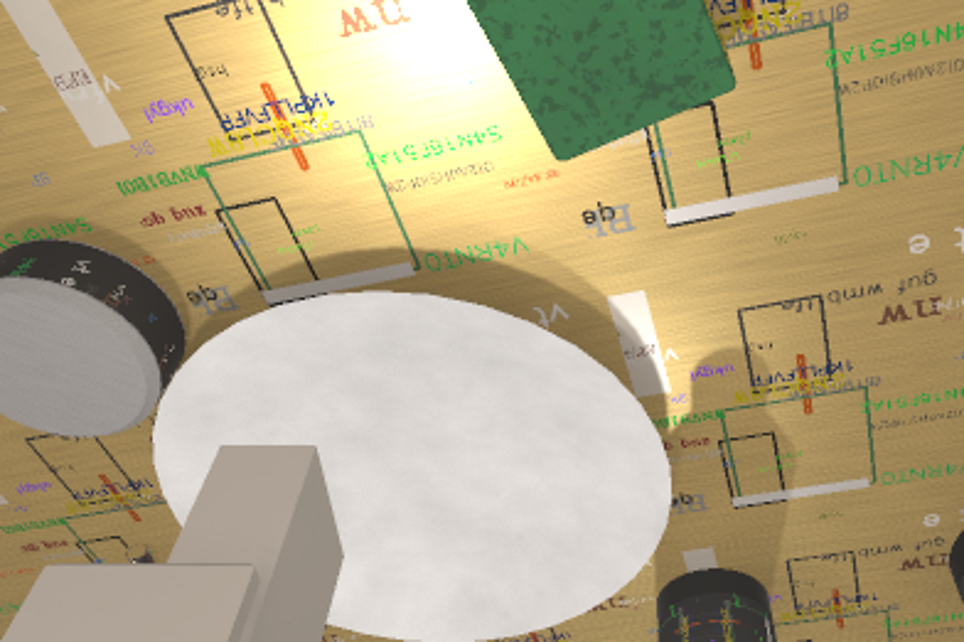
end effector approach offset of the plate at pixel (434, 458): 8.5 inches
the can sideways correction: left 8.4 inches
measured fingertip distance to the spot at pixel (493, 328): 9.8 inches
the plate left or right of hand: left
